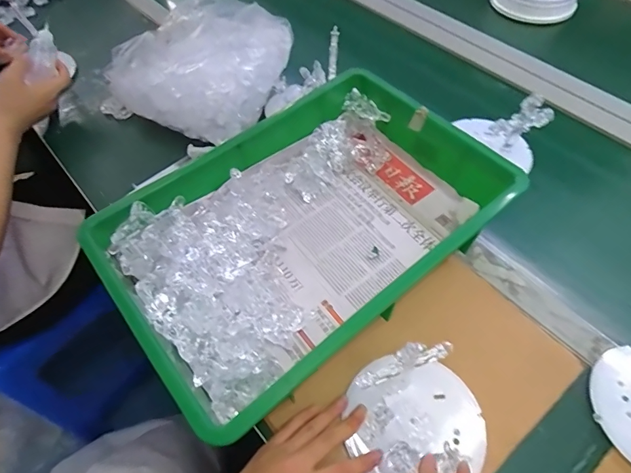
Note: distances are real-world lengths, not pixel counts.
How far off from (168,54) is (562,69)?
0.768 metres

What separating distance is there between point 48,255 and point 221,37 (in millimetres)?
474

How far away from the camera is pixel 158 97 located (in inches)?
22.72

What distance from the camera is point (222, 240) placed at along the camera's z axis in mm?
464

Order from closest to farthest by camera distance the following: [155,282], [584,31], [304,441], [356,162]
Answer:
[304,441]
[155,282]
[356,162]
[584,31]

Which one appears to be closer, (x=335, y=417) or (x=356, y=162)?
(x=335, y=417)

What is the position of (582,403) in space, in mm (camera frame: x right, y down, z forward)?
(259, 162, 409)

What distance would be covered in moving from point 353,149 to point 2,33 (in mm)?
683

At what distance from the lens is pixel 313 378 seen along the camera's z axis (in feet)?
1.374

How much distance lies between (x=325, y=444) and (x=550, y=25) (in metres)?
0.874

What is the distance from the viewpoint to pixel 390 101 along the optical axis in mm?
546

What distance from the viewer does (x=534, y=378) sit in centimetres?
42.3

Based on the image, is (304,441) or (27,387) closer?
(304,441)

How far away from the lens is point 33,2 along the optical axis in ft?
2.697

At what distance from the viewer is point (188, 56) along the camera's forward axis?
556mm

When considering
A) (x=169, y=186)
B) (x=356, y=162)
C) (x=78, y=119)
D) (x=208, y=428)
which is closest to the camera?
(x=208, y=428)

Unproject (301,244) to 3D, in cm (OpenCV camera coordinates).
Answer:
(-1.8, 0.9, 50.6)

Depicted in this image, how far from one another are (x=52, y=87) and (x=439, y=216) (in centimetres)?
57.9

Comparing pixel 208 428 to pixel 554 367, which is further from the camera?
pixel 554 367

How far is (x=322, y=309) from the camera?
0.460m

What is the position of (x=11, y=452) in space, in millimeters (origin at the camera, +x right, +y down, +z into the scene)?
(-769, 545, 987)

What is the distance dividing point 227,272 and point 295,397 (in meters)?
0.147

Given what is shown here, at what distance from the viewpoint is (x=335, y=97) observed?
546 mm
